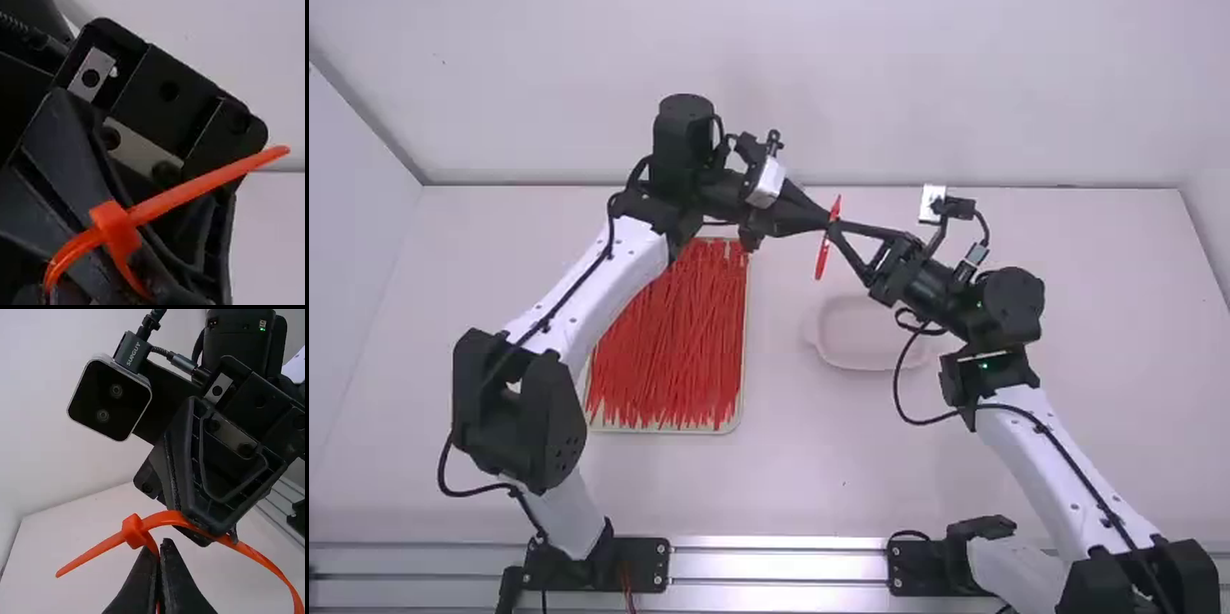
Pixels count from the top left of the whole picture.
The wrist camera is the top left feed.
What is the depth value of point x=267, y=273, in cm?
74.7 centimeters.
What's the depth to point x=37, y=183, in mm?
141 millimeters.
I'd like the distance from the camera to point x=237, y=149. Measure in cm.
17.1 centimeters.
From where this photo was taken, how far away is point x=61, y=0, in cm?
93.2 centimeters.
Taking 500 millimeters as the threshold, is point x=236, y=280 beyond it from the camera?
Yes.
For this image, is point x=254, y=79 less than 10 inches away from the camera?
No.
